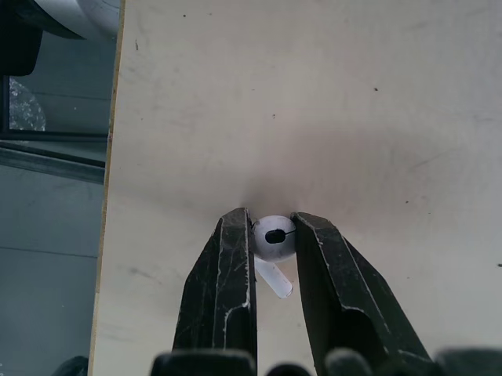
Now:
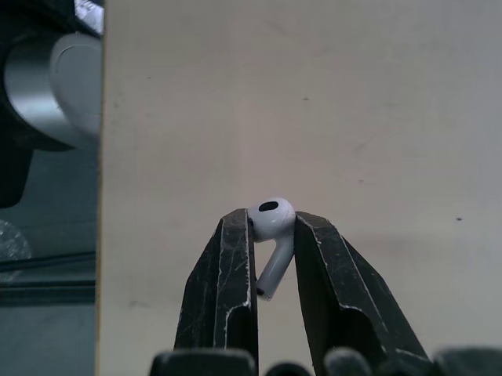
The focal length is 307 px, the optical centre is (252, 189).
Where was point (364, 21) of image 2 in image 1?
out of view
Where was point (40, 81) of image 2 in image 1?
out of view
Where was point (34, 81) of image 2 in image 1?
out of view
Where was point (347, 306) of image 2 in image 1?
on the gripper
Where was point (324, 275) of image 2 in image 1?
on the gripper
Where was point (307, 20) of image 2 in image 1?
out of view
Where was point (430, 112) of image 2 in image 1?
out of view
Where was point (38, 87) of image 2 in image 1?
out of view
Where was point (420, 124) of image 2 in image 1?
out of view
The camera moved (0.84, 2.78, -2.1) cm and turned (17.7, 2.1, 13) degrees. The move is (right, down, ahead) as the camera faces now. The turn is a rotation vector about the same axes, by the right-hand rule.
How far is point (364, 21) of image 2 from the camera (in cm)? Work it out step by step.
Same point in image 1: out of view, so can't triangulate
Depth by eye ≈ 11.7 cm
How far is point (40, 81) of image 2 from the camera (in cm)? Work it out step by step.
Same point in image 1: out of view, so can't triangulate
Depth by eye ≈ 22.3 cm
